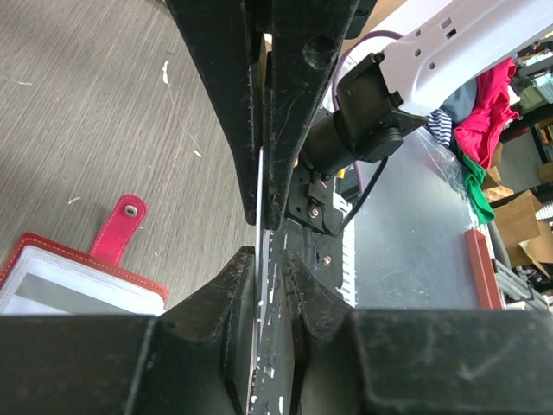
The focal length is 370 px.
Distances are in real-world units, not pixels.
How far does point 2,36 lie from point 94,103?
0.245ft

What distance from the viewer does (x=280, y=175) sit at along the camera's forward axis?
0.429 feet

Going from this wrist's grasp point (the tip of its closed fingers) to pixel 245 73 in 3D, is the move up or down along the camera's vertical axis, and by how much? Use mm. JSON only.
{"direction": "up", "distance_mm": 56}

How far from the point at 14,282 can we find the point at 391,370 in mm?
230

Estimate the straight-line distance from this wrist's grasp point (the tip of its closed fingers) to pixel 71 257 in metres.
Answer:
0.162

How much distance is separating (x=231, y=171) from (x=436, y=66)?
0.690 ft

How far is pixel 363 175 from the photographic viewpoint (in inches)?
21.25

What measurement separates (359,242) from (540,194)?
9.598ft

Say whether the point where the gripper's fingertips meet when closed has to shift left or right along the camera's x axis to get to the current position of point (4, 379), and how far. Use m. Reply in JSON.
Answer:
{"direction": "left", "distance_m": 0.019}

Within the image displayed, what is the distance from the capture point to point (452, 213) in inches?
28.08

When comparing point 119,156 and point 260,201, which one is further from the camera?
point 119,156

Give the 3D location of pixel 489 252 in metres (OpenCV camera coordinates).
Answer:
(0.395, 0.082, 0.690)

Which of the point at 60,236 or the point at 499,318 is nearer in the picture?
the point at 499,318

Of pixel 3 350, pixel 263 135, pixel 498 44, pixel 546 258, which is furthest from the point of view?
pixel 546 258

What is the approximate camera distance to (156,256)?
11.40 inches

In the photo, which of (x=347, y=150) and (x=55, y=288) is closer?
(x=55, y=288)

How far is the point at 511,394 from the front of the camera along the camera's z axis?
0.098ft

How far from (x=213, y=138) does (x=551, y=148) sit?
6.060 metres

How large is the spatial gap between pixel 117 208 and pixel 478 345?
26.1 centimetres

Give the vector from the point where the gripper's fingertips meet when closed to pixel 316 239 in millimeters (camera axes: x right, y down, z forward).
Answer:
(49, 17, 268)

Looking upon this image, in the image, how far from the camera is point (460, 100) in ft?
2.593

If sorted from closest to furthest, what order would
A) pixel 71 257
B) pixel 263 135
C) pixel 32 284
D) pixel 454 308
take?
pixel 263 135 < pixel 32 284 < pixel 71 257 < pixel 454 308

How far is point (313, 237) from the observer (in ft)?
1.365

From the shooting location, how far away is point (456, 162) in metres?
0.838

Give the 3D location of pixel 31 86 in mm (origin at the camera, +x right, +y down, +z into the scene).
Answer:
(-181, -90, 273)

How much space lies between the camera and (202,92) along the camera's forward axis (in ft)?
1.281

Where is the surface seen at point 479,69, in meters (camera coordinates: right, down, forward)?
(0.176, -0.119, 0.323)
